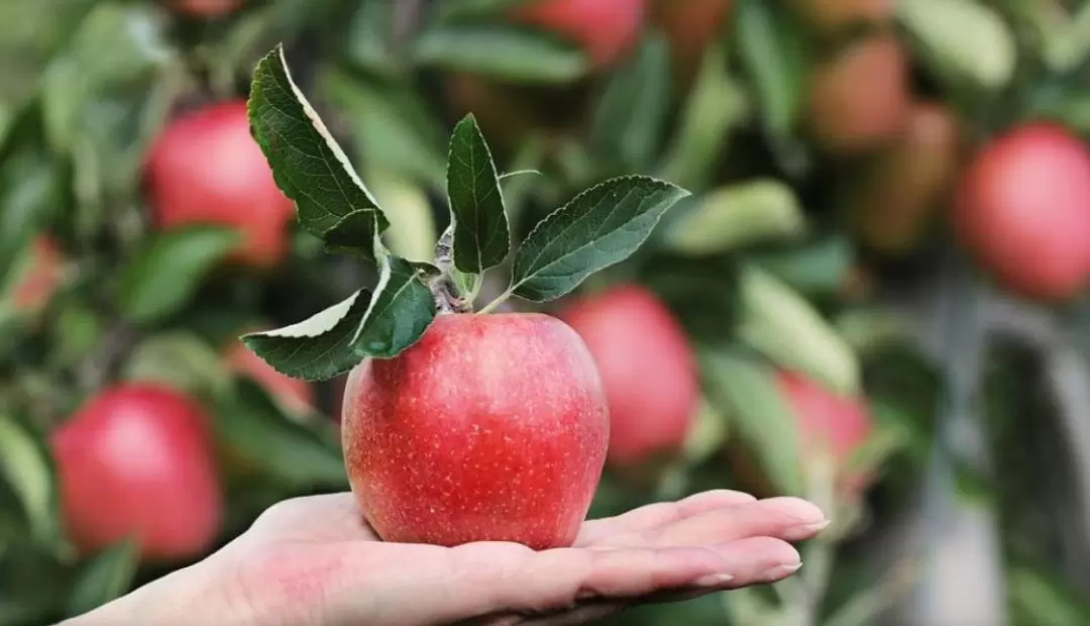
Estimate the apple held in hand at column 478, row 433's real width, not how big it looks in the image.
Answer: Probably around 7.7 centimeters.
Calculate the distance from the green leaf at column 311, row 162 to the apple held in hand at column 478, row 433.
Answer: It comes to 9.2 centimeters.
